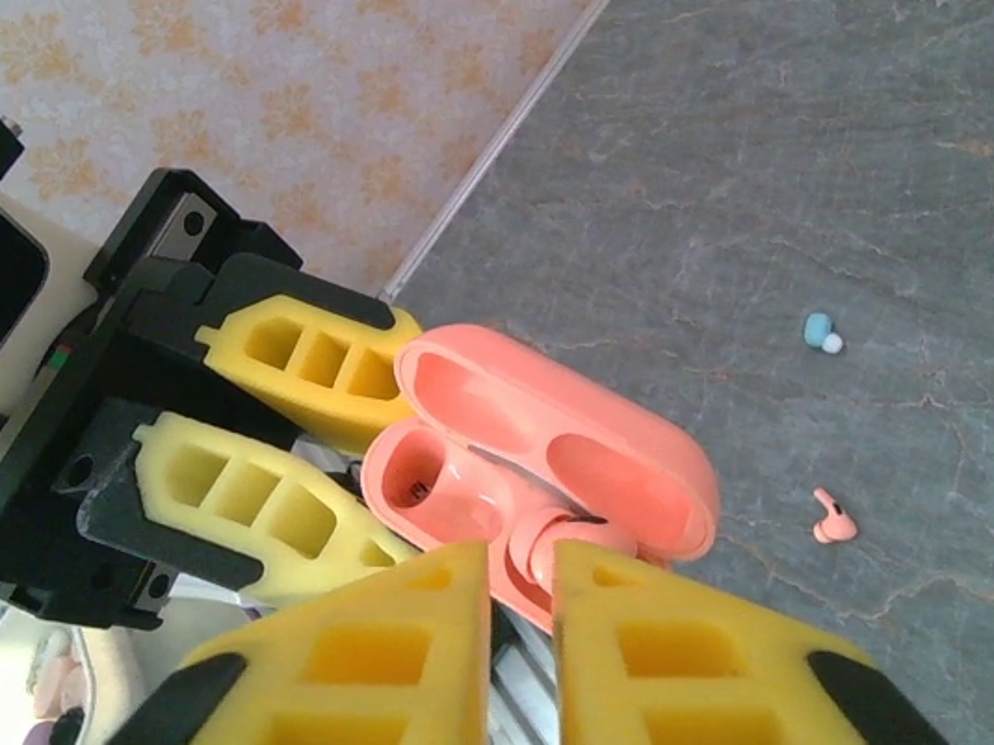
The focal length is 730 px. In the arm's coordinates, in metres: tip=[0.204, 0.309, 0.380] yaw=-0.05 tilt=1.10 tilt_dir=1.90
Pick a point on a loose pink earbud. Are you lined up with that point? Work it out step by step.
Loose pink earbud: at (831, 517)
Going straight down, the gripper lands at: (961, 681)
Offset right in the picture ≈ -0.041 m
Offset up in the picture ≈ 0.082 m
Picture right, in the arm's axes = (cos(yaw), sin(yaw)) = (cos(-0.05), sin(-0.05)) = (0.999, -0.050)
Picture up, in the arm's axes = (-sin(yaw), cos(yaw)) = (0.050, 0.999)
Move = offset right · picture right + offset up · picture up = -0.041 · (0.999, -0.050) + 0.082 · (0.050, 0.999) = (-0.037, 0.084) m
New position = tip + move = (0.204, 0.309) + (-0.037, 0.084) = (0.167, 0.393) m
Length of the move = √((-0.037)² + 0.084²) = 0.092 m
Lined up (within 0.02 m)? 0.092 ≥ 0.02, so no
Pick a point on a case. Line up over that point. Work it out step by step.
Case: at (560, 456)
Going straight down, the gripper lands at: (961, 681)
Offset right in the picture ≈ -0.006 m
Offset up in the picture ≈ 0.022 m
Picture right, in the arm's axes = (cos(yaw), sin(yaw)) = (cos(-0.05), sin(-0.05)) = (0.999, -0.050)
Picture up, in the arm's axes = (-sin(yaw), cos(yaw)) = (0.050, 0.999)
Move = offset right · picture right + offset up · picture up = -0.006 · (0.999, -0.050) + 0.022 · (0.050, 0.999) = (-0.005, 0.022) m
New position = tip + move = (0.204, 0.309) + (-0.005, 0.022) = (0.199, 0.331) m
Length of the move = √((-0.005)² + 0.022²) = 0.023 m
Lined up to begin with (within 0.02 m)? 0.023 ≥ 0.02, so no
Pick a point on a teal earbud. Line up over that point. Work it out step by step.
Teal earbud: at (820, 331)
Going straight down, the gripper lands at: (961, 681)
Offset right in the picture ≈ -0.025 m
Offset up in the picture ≈ 0.191 m
Picture right, in the arm's axes = (cos(yaw), sin(yaw)) = (cos(-0.05), sin(-0.05)) = (0.999, -0.050)
Picture up, in the arm's axes = (-sin(yaw), cos(yaw)) = (0.050, 0.999)
Move = offset right · picture right + offset up · picture up = -0.025 · (0.999, -0.050) + 0.191 · (0.050, 0.999) = (-0.015, 0.192) m
New position = tip + move = (0.204, 0.309) + (-0.015, 0.192) = (0.189, 0.501) m
Length of the move = √((-0.015)² + 0.192²) = 0.193 m
Lined up to begin with (within 0.02 m)? 0.193 ≥ 0.02, so no
